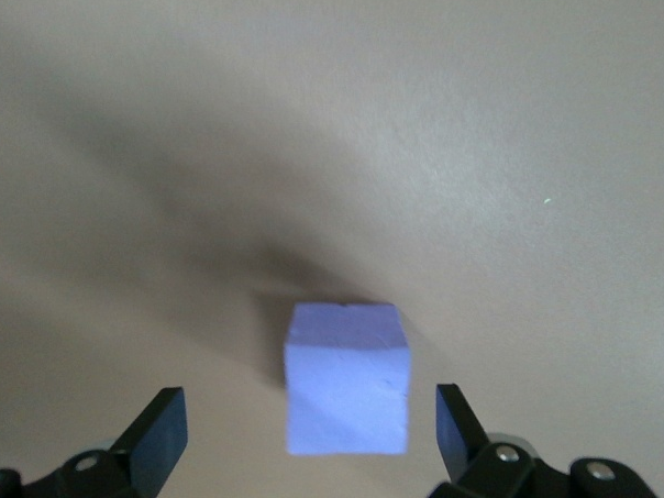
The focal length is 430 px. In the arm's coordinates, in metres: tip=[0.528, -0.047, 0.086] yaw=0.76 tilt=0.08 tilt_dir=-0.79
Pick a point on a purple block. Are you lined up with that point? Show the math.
Purple block: pixel (345, 352)
Spot straight below the gripper: (316, 348)
Offset right in the image ≈ 0.013 m
Offset up in the image ≈ -0.002 m
Image right, in the arm's axes = (cos(yaw), sin(yaw)) = (cos(0.76), sin(0.76)) = (0.725, 0.689)
Image up, in the arm's axes = (-sin(yaw), cos(yaw)) = (-0.689, 0.725)
Move = offset right × image right + offset up × image up = 0.013 × (0.725, 0.689) + (-0.002) × (-0.689, 0.725) = (0.011, 0.008) m
Target = tip + move = (0.528, -0.047) + (0.011, 0.008) = (0.539, -0.039) m
Distance to move = √(0.011² + 0.008²) = 0.014 m
Lined up (within 0.02 m)? 0.014 < 0.02, so yes
